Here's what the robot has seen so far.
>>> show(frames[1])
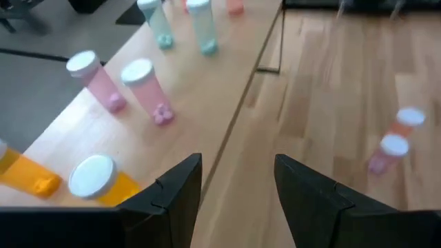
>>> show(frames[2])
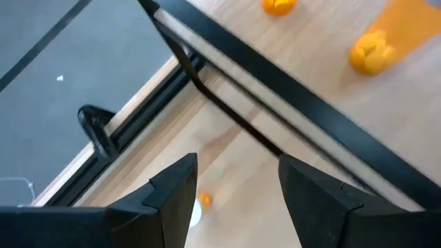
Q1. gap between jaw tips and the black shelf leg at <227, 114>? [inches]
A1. Around 7.0 inches, I'd say.

